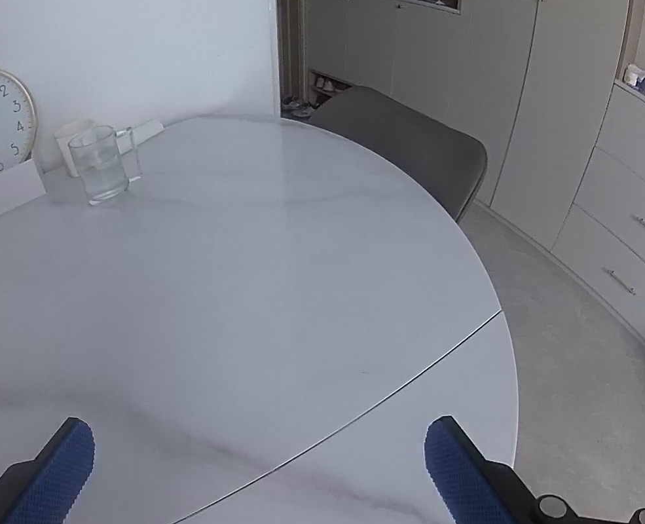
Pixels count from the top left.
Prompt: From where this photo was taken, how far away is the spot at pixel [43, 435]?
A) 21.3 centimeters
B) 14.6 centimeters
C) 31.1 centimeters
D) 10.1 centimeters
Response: C

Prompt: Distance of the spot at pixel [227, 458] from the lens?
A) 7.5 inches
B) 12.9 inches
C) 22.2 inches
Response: B

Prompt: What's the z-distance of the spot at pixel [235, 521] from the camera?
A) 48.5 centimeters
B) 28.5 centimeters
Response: B

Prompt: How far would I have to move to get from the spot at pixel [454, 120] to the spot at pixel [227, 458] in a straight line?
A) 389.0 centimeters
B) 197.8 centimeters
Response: B

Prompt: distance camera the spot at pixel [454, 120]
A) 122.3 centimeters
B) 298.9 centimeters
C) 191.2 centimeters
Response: C

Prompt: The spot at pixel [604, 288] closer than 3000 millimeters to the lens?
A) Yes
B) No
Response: A

